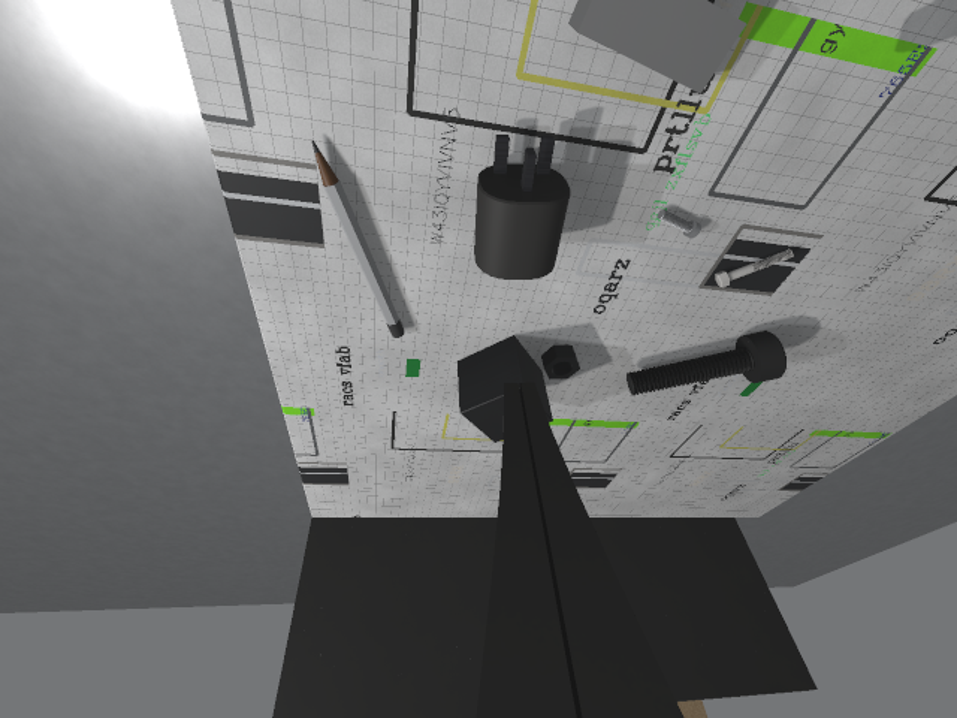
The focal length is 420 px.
the pencil located at <358, 243> offset left or right of the jaws:
7.7 centimetres to the left
fingertips to the nut located at <562, 368>:
23.8 centimetres
nearest to tool tip (the bolt located at <748, 359> vs the bolt located at <751, 268>):
The bolt located at <751, 268>
L/R offset from the fingertips to the bolt located at <681, 223>:
11.1 centimetres to the right
fingertip approach offset of the pencil located at <358, 243>:
15.4 centimetres
the plug located at <519, 213> side-to-side offset from the gripper axis:
1.1 centimetres to the right
lateral move to align with the cube located at <488, 383>:
0.1 centimetres to the left
